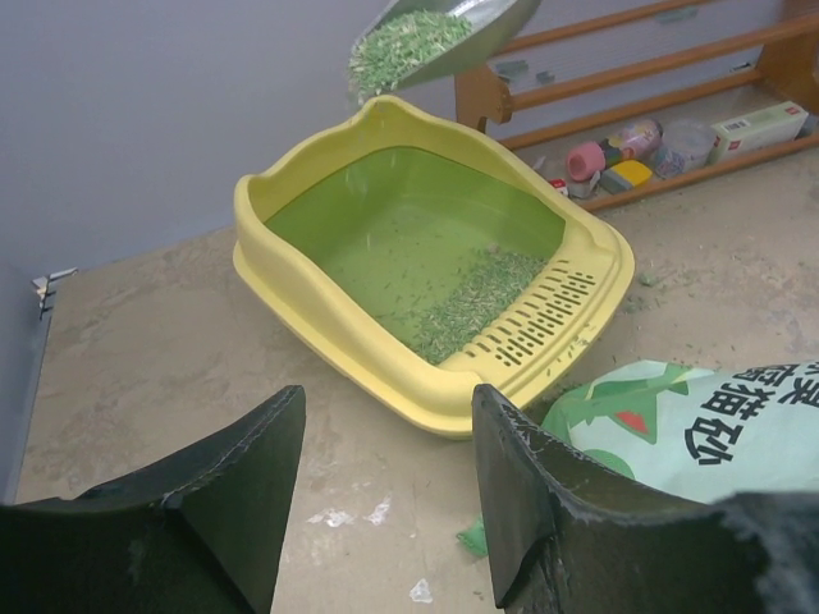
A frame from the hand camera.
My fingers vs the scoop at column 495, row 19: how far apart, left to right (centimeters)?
6.1 cm to the right
